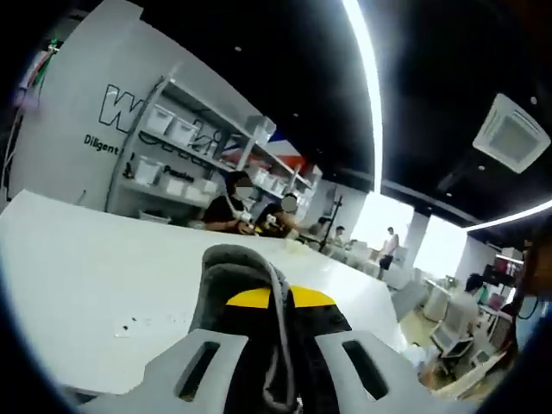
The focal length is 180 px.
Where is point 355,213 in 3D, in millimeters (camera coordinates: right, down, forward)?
(2697, 225, 6048)

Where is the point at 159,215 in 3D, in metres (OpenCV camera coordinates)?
(-1.631, 0.111, 2.110)

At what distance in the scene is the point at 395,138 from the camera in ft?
9.259

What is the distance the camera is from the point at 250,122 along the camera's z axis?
2783mm

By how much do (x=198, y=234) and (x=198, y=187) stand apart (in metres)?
1.522

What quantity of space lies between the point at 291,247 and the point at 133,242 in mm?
1128

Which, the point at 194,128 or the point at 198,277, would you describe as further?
the point at 194,128

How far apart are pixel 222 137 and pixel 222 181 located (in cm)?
76.3

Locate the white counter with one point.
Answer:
(78, 276)

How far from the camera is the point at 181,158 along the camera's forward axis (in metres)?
2.322

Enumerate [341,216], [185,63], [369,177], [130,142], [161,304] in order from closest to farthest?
[161,304], [130,142], [185,63], [369,177], [341,216]

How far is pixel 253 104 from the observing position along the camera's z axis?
3116 millimetres

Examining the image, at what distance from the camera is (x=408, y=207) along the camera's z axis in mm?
5128

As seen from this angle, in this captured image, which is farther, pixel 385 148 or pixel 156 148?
pixel 385 148

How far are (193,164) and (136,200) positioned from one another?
1.037 m

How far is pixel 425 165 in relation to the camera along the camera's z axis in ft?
9.837

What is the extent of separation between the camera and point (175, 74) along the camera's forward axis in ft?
5.492

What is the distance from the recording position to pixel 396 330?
0.558 meters
